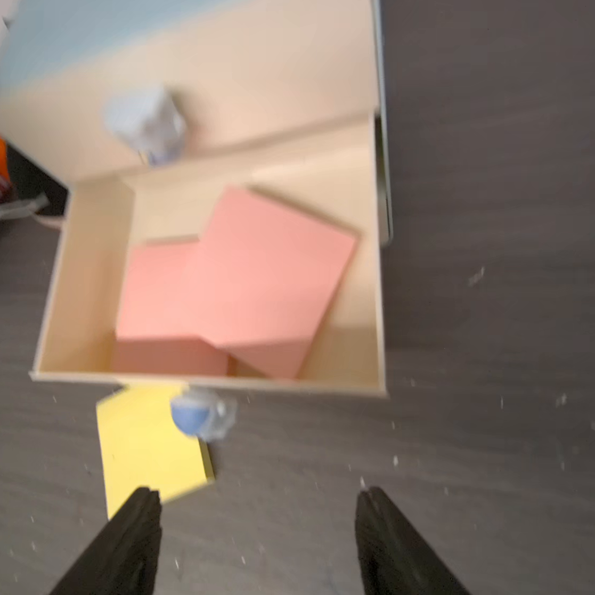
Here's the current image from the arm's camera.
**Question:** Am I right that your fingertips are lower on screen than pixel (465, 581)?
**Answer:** No

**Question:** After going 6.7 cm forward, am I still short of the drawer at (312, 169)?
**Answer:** Yes

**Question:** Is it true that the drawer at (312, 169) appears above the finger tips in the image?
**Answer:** Yes

